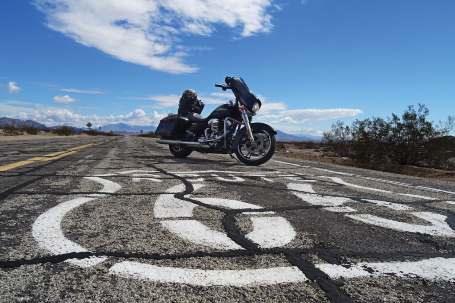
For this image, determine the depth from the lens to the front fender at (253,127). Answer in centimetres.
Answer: 493.3
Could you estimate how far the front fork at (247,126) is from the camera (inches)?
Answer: 188.7
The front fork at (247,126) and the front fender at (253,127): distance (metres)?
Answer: 0.171
